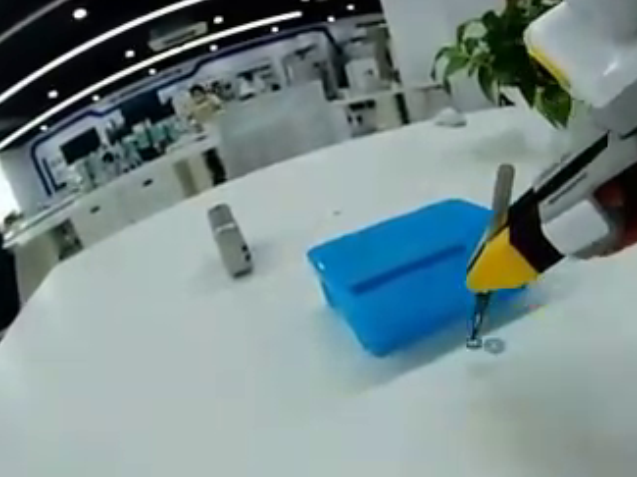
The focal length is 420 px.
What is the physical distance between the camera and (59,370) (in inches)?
17.48

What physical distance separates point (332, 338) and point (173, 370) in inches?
6.26

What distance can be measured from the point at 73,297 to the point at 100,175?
184.22 inches

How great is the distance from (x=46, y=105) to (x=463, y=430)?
6.382 meters

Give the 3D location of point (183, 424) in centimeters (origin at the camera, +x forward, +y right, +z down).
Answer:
(28.9, -10.9, 14.1)

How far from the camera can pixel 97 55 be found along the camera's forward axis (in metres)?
4.523

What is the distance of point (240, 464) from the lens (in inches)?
9.43

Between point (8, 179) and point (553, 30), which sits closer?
point (553, 30)

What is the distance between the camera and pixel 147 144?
4833 mm

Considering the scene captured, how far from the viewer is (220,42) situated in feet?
16.714

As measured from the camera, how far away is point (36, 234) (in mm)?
2753

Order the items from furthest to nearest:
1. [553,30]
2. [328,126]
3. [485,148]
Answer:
[328,126] > [485,148] > [553,30]

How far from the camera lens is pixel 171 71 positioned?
5.041 m

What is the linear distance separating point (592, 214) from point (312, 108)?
5.661 feet

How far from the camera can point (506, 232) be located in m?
0.207

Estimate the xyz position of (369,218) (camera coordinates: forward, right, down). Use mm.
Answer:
(570, 70, -28)

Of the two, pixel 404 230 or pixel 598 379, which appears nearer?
pixel 598 379

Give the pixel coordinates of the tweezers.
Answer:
(477, 315)
